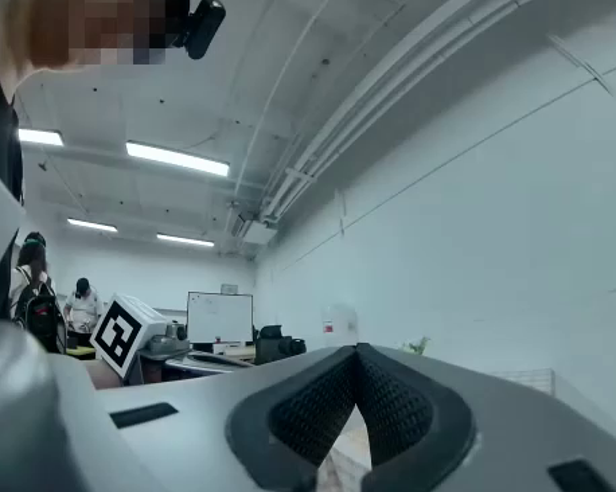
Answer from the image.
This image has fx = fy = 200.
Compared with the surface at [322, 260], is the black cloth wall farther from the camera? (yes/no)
I can't tell, because I don't see any black cloth wall.

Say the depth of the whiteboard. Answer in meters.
Roughly 3.55m.

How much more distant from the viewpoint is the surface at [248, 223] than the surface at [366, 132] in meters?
Roughly 1.55m.

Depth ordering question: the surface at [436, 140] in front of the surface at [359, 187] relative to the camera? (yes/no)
Yes.

